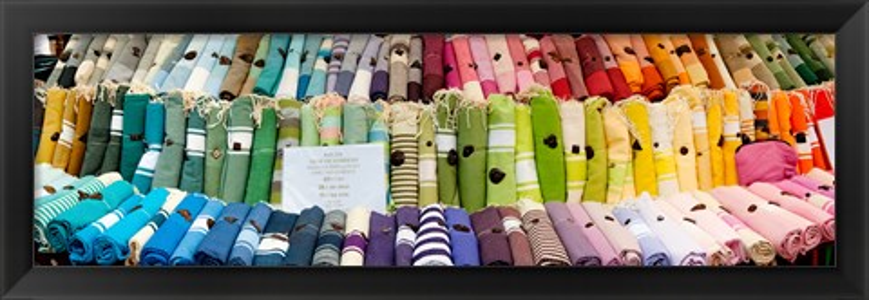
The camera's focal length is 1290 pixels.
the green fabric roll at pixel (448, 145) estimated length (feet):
1.1
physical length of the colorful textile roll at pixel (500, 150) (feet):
1.1
